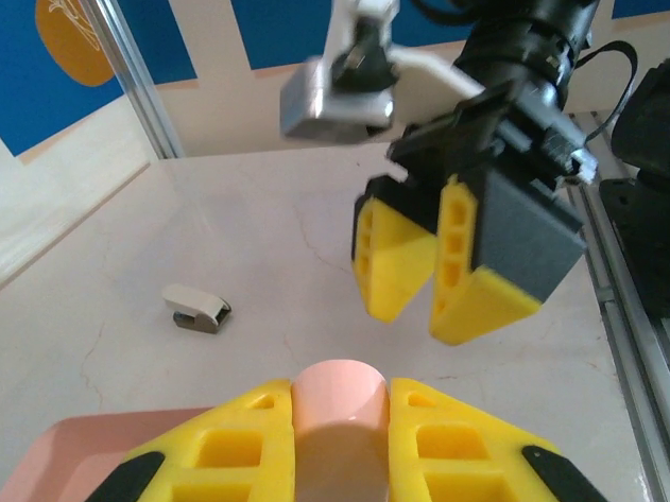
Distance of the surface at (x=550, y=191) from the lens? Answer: Approximately 0.166 meters.
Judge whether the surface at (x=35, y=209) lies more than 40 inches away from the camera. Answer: No.
